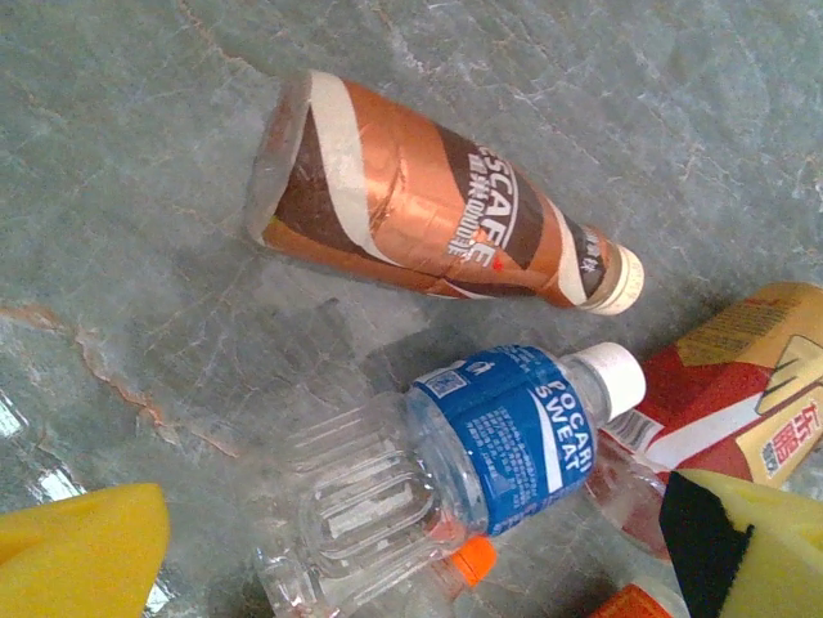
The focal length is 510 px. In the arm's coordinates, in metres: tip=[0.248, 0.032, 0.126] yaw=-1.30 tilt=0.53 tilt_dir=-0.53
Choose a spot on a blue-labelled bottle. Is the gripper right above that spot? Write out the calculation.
Blue-labelled bottle: at (376, 492)
Going straight down, the gripper lands at: (300, 374)
Error right in the image ≈ 0.014 m
Error up in the image ≈ -0.029 m
Image right, in the arm's axes = (cos(yaw), sin(yaw)) = (cos(-1.30), sin(-1.30)) = (0.267, -0.964)
Image up, in the arm's axes = (-sin(yaw), cos(yaw)) = (0.964, 0.267)
Move = error right · image right + error up · image up = 0.014 · (0.267, -0.964) + (-0.029) · (0.964, 0.267) = (-0.024, -0.021) m
Target = tip + move = (0.248, 0.032) + (-0.024, -0.021) = (0.224, 0.011) m
Length of the move = √((-0.024)² + (-0.021)²) = 0.032 m
Lined up (within 0.02 m)? 0.032 ≥ 0.02, so no
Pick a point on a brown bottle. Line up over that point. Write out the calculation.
Brown bottle: at (367, 189)
Going straight down, the gripper lands at: (300, 374)
Error right in the image ≈ 0.010 m
Error up in the image ≈ 0.064 m
Image right, in the arm's axes = (cos(yaw), sin(yaw)) = (cos(-1.30), sin(-1.30)) = (0.267, -0.964)
Image up, in the arm's axes = (-sin(yaw), cos(yaw)) = (0.964, 0.267)
Move = error right · image right + error up · image up = 0.010 · (0.267, -0.964) + 0.064 · (0.964, 0.267) = (0.064, 0.007) m
Target = tip + move = (0.248, 0.032) + (0.064, 0.007) = (0.312, 0.039) m
Length of the move = √(0.064² + 0.007²) = 0.064 m
Lined up before the move (within 0.02 m)? 0.064 ≥ 0.02, so no
